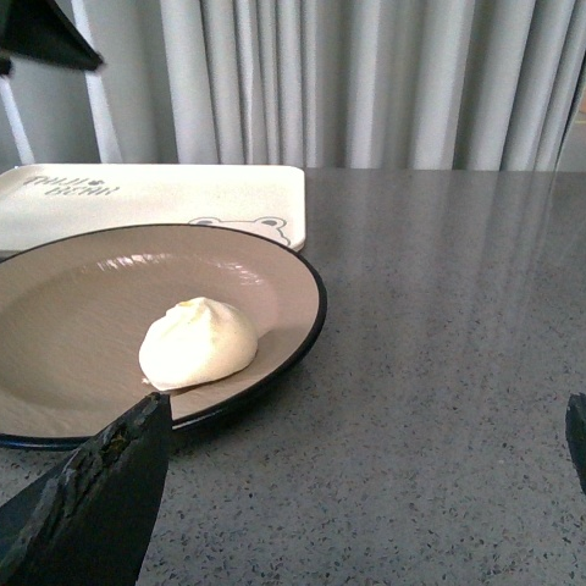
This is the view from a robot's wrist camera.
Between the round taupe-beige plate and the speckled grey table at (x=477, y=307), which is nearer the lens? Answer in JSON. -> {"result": "round taupe-beige plate"}
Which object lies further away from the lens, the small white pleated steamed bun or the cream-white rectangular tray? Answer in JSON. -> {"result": "cream-white rectangular tray"}
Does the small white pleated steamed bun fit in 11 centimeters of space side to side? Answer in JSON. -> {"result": true}
